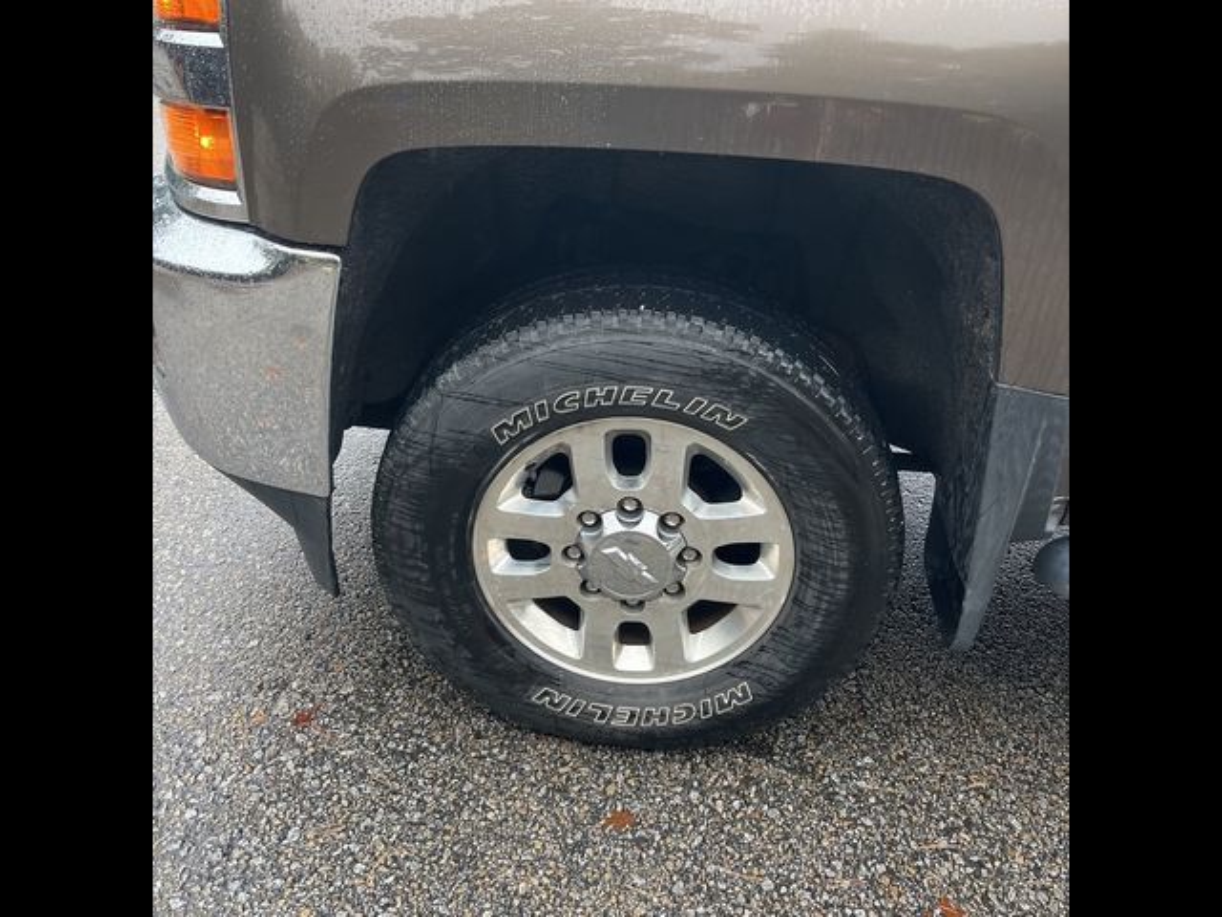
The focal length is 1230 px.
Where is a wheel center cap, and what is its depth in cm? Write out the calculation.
Pixel: (631, 560)
Opposite edges: (581, 564), (676, 560)
Size in pixels = √((676 - 581)² + (564 - 560)²) = 95 px
Actual size ≈ 14.6 cm
Distance = focal length × actual size / size in pixels = 1230 × 14.6 / 95 = 189.0 cm
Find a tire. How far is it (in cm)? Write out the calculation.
Pixel: (705, 402)
Opposite edges: (377, 490), (900, 535)
Size in pixels = √((900 - 377)² + (535 - 490)²) = 525 px
Actual size ≈ 78.9 cm
Distance = focal length × actual size / size in pixels = 1230 × 78.9 / 525 = 184.9 cm
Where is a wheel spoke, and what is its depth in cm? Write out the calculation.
Pixel: (533, 579)
Opposite edges: (491, 579), (579, 581)
Size in pixels = √((579 - 491)² + (581 - 579)²) = 88 px
Actual size ≈ 13.8 cm
Distance = focal length × actual size / size in pixels = 1230 × 13.8 / 88 = 192.9 cm
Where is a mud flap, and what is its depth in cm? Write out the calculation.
Pixel: (993, 507)
Opposite edges: (942, 633), (1043, 392)
Size in pixels = √((1043 - 942)² + (633 - 392)²) = 261 px
Actual size ≈ 37.7 cm
Distance = focal length × actual size / size in pixels = 1230 × 37.7 / 261 = 177.7 cm
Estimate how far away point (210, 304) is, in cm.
175.9
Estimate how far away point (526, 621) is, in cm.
198.7
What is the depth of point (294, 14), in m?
1.557
